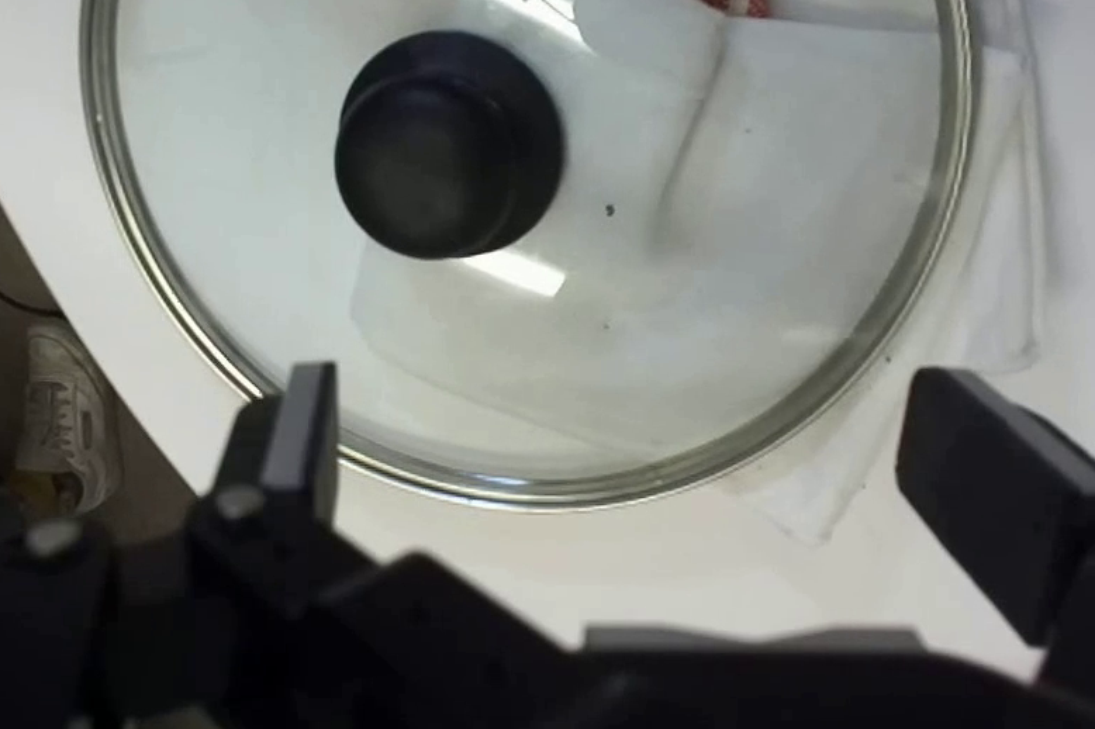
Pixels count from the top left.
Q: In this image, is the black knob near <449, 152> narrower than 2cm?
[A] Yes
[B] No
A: [B]
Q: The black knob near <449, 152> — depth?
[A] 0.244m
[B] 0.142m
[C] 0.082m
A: [A]
